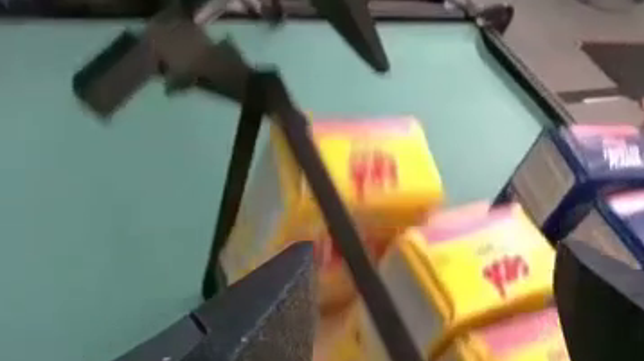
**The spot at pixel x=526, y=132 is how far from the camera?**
about 23.1 inches

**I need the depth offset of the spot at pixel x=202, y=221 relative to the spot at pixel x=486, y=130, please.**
about -6.6 inches

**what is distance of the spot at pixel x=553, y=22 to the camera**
about 104.7 inches

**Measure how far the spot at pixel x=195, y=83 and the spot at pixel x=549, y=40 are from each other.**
about 101.8 inches

